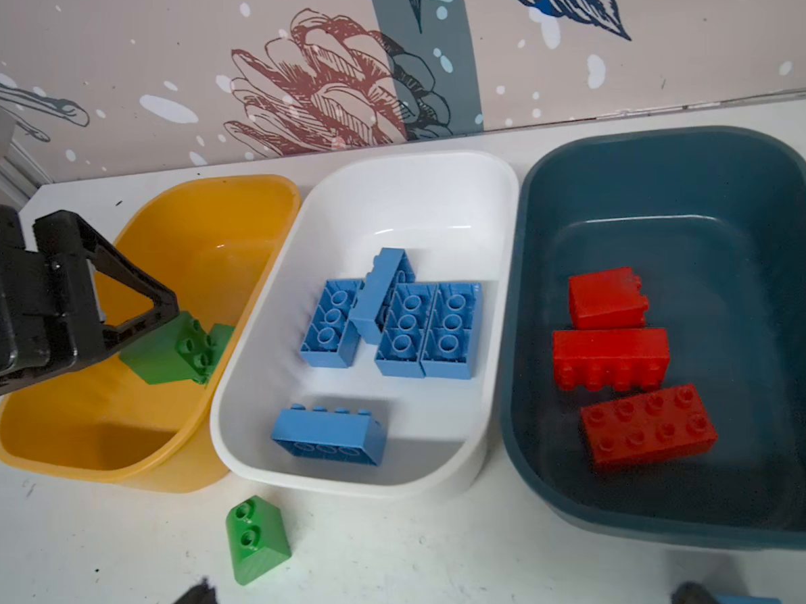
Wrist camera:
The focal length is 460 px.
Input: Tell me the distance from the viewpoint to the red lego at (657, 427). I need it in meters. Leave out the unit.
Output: 0.243
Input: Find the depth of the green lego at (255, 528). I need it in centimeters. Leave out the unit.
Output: 25.8
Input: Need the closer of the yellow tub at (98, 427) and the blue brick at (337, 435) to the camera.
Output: blue brick
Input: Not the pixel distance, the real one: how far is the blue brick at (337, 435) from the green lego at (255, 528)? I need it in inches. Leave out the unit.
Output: 2.6
